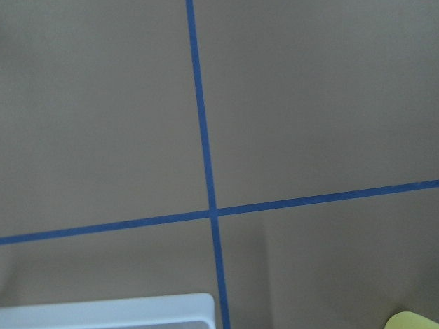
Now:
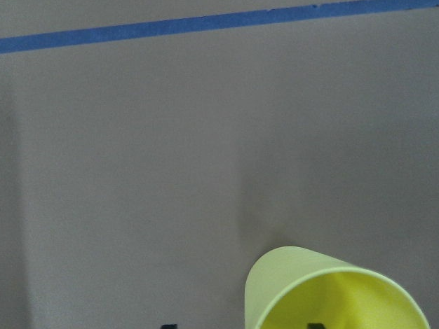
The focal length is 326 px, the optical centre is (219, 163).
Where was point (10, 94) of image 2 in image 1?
[264, 230]
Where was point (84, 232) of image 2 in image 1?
[302, 301]
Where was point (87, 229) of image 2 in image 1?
[303, 299]
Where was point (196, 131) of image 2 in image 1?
[357, 250]
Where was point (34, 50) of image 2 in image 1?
[274, 208]
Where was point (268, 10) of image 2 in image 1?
[393, 186]
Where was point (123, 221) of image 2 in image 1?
[322, 296]
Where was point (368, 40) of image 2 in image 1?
out of view
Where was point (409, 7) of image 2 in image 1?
out of view
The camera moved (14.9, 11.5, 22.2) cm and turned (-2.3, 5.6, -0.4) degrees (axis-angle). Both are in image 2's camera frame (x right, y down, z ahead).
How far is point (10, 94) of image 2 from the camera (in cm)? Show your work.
Match in image 1: (264, 230)
Lens distortion: small
With the camera's turn undone = (264, 230) rotated by (2.3, -5.6, 0.4) degrees = (231, 216)
Disparity in x = 231 − 10 = 221 px
Pixels from centre = 231 − 219 = 12 px
Depth = (focal length × move right − pixels from centre × move ahead) ÷ disparity = (326 × 14.9 − 12 × 22.2) ÷ 221 = (4857.4 − 266.4) ÷ 221 = 4591 ÷ 221 = 20.8 cm
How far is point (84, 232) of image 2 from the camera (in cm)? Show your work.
Match in image 1: (302, 301)
Lens distortion: small
With the camera's turn undone = (302, 301) rotated by (2.3, -5.6, 0.4) degrees = (267, 284)
Disparity in x = 267 − 84 = 183 px
Pixels from centre = 267 − 219 = 48 px
Depth = (focal length × move right − pixels from centre × move ahead) ÷ disparity = (326 × 14.9 − 48 × 22.2) ÷ 183 = (4857.4 − 1065.6) ÷ 183 = 3791.8 ÷ 183 = 20.7 cm
